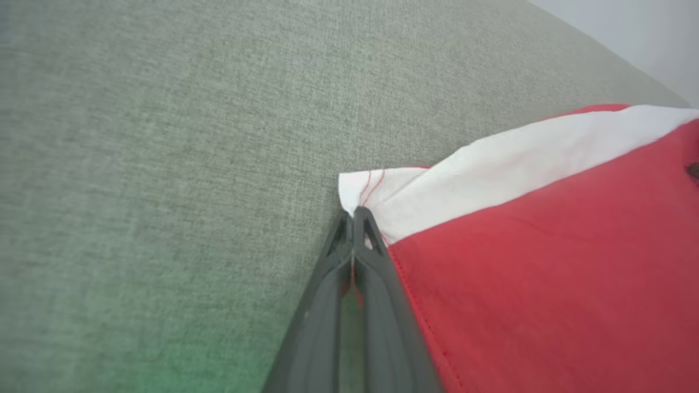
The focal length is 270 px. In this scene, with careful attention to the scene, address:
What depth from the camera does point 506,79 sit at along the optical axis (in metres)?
0.167

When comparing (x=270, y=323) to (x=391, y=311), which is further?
(x=270, y=323)

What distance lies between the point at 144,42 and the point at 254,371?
0.124 metres

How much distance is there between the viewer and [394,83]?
13.0 centimetres

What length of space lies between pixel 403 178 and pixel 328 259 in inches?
2.10

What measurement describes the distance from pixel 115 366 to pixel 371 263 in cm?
7.9

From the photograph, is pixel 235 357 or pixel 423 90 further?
pixel 423 90

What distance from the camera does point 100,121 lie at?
84mm

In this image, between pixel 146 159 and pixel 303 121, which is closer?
pixel 146 159

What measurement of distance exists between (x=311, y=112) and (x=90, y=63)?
0.260 ft

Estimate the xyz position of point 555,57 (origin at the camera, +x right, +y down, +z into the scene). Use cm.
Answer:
(17.2, -12.6, 21.3)

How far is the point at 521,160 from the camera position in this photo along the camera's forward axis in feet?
0.447

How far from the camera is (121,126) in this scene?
86mm

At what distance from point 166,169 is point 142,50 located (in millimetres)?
49

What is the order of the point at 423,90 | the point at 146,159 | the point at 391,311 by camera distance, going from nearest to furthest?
the point at 391,311, the point at 146,159, the point at 423,90

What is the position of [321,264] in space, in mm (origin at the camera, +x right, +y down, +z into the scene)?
(-8, 16, 77)

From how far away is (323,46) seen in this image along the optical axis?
0.123 m

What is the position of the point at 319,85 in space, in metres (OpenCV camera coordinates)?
(-0.013, -0.054, 0.115)

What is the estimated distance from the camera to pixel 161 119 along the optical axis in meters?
0.090

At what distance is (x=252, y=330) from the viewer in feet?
0.276

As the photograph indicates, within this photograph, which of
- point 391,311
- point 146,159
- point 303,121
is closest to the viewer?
point 391,311

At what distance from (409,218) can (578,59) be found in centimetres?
26.4

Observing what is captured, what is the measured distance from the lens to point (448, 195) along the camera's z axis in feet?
0.391
